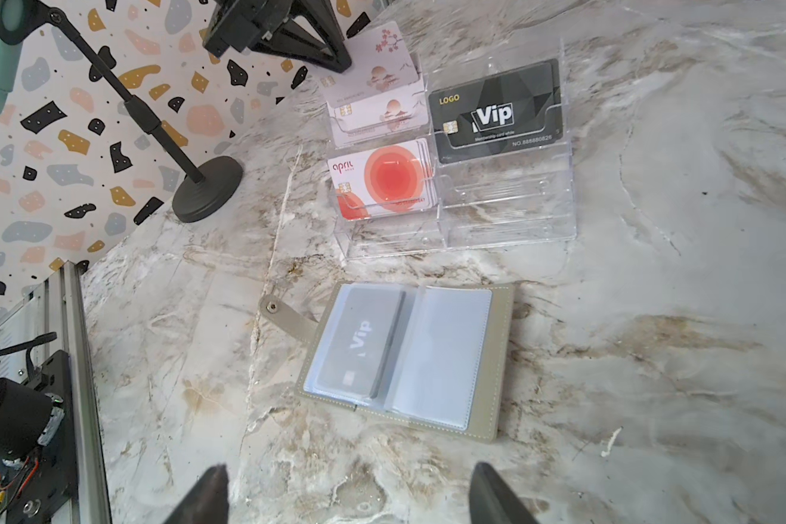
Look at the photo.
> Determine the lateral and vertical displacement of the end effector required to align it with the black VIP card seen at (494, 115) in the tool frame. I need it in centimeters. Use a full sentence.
To line the gripper up with the black VIP card seen at (494, 115) in its own frame, it should move 10.8 cm right and 4.2 cm up.
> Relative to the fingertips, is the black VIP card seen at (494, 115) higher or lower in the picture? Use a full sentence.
The black VIP card seen at (494, 115) is higher in the picture.
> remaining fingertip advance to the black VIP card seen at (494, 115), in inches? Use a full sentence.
Counting only the direction the gripper points, the black VIP card seen at (494, 115) is ahead of the jaw tips by 10.1 in.
